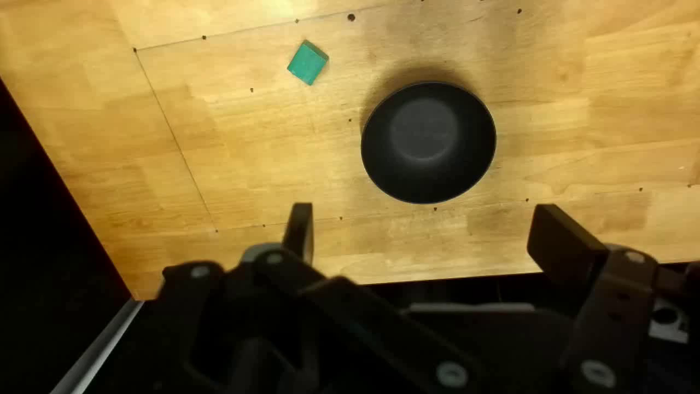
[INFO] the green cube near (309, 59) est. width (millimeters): 31
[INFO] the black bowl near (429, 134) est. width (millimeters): 143
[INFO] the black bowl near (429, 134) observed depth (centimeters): 46
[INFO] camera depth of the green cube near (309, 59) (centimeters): 42
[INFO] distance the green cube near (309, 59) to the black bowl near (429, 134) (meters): 0.16
